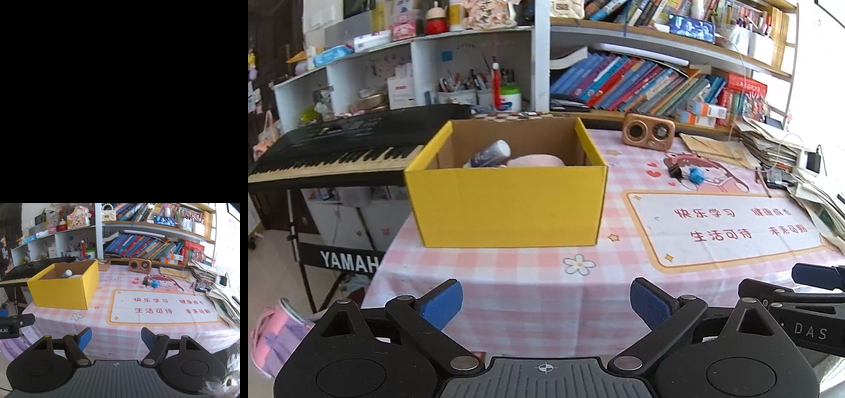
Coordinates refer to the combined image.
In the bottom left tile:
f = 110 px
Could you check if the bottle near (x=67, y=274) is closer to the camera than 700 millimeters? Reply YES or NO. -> YES
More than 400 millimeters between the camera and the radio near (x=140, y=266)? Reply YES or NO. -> YES
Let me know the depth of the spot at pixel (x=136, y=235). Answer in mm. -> It's 724 millimeters away.
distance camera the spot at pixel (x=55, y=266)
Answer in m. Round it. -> It's roughly 0.49 meters from the lens.
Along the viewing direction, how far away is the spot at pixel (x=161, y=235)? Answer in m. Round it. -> About 0.67 meters from the camera.
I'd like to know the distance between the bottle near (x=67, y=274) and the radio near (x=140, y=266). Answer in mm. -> I'd say 412 millimeters.
